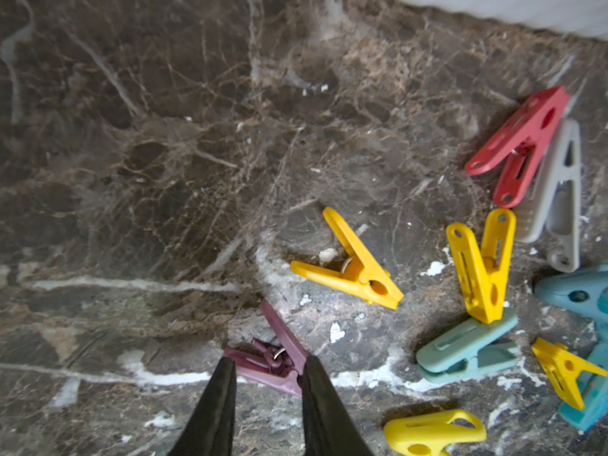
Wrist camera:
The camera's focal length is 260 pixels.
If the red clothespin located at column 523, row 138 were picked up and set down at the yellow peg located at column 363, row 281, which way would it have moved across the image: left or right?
Left
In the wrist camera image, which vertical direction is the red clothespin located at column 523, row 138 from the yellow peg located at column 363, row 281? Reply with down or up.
Up
